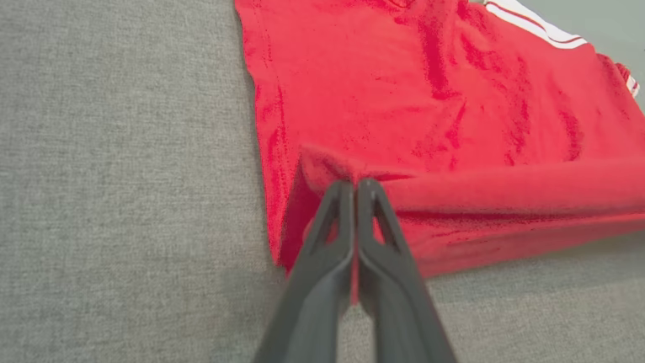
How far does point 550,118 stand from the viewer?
318 mm

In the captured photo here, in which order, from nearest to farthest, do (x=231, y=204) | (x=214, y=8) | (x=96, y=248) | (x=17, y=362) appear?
1. (x=17, y=362)
2. (x=96, y=248)
3. (x=231, y=204)
4. (x=214, y=8)

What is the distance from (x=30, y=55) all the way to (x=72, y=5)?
40 mm

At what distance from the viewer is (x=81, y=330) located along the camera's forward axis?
0.484 feet

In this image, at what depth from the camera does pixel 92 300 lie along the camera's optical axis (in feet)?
0.501

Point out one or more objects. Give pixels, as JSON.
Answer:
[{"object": "red hem", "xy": [343, 172]}]

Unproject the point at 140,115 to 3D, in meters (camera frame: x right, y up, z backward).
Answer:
(-0.084, 0.031, -0.194)

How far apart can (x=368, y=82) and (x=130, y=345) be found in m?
0.191

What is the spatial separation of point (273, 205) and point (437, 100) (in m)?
0.145

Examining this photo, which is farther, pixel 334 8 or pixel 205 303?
pixel 334 8

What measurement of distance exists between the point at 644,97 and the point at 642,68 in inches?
3.68

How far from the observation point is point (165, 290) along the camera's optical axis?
163mm

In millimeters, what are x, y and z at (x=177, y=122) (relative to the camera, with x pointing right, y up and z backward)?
(-69, 28, -199)

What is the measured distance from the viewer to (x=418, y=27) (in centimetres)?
31.1

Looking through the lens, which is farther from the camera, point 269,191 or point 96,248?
point 269,191

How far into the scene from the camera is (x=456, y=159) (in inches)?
9.95

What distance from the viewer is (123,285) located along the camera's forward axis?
15.8 cm

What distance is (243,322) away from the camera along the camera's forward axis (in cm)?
16.8
